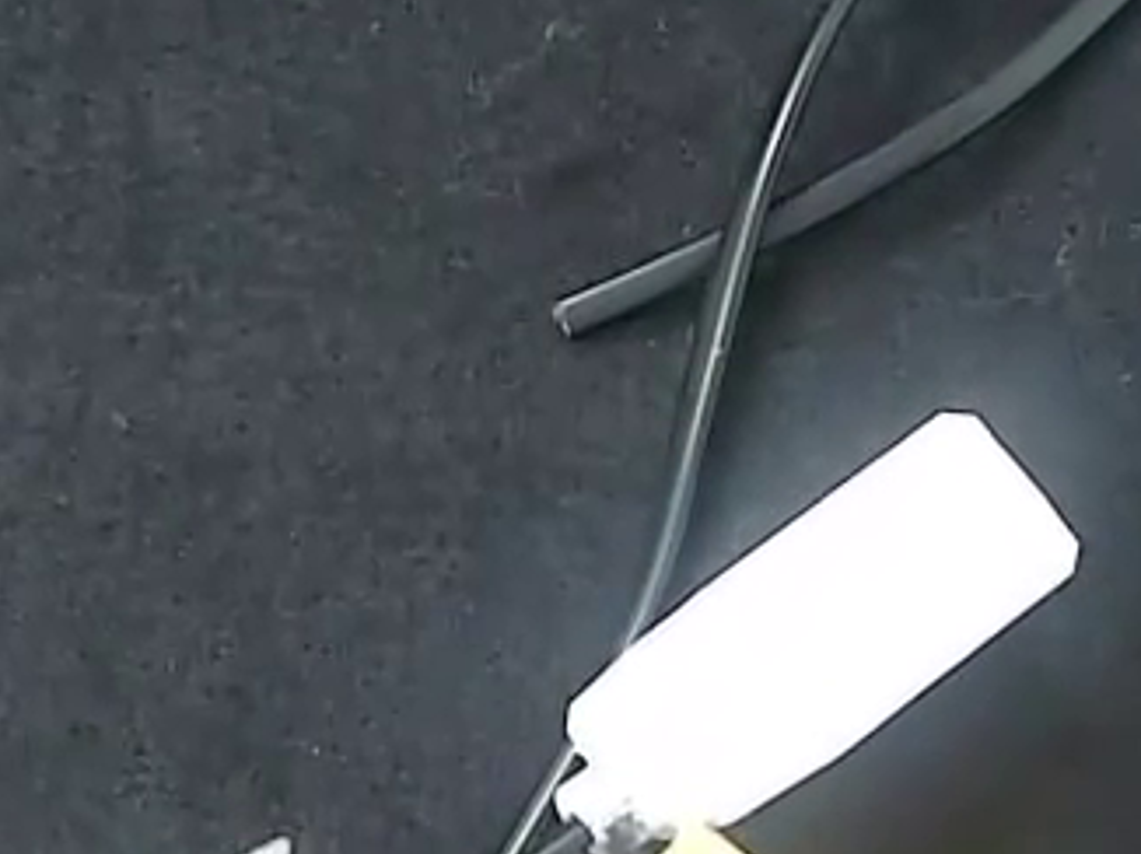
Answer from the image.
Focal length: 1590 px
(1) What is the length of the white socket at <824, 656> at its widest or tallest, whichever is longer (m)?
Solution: ~0.057m
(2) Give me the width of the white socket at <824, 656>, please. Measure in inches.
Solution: ~0.8in
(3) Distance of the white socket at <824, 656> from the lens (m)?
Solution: ~0.158m
